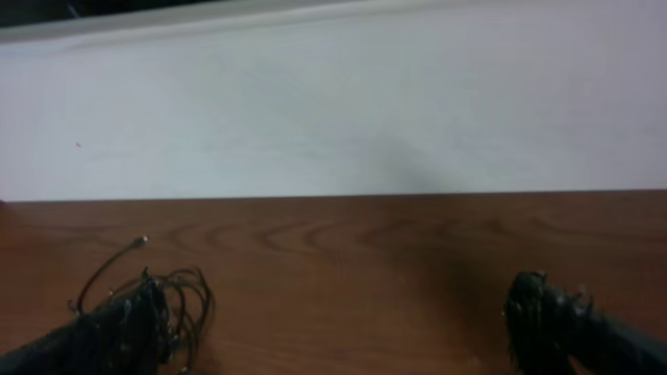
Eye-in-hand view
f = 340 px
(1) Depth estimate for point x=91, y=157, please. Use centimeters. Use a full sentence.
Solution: The depth of point x=91, y=157 is 68.7 cm.
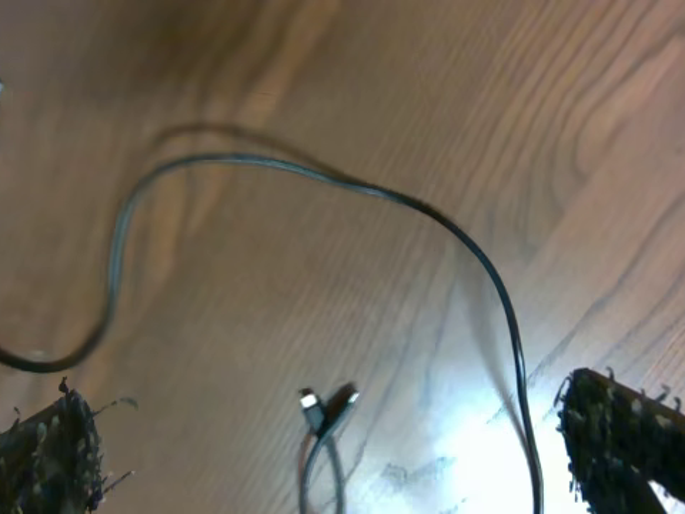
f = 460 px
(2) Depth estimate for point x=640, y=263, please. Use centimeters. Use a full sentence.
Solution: The depth of point x=640, y=263 is 28.4 cm.
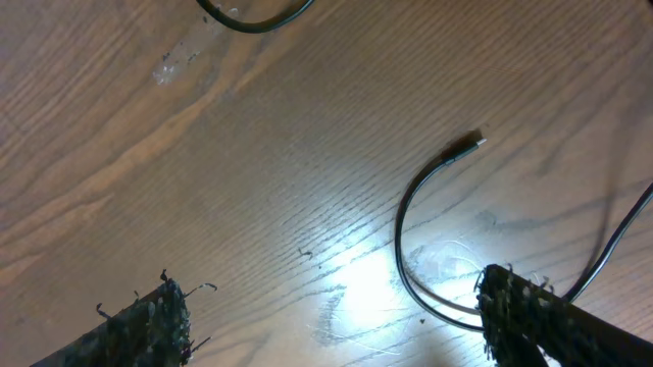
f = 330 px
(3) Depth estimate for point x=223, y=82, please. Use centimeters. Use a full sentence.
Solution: The depth of point x=223, y=82 is 24.6 cm.
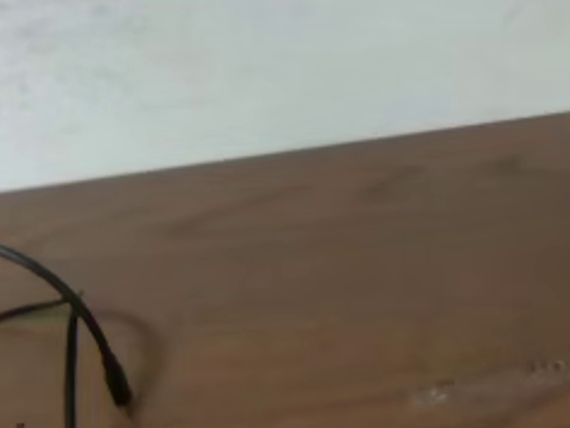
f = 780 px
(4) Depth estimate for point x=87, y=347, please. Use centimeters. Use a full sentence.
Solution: The depth of point x=87, y=347 is 45.3 cm.
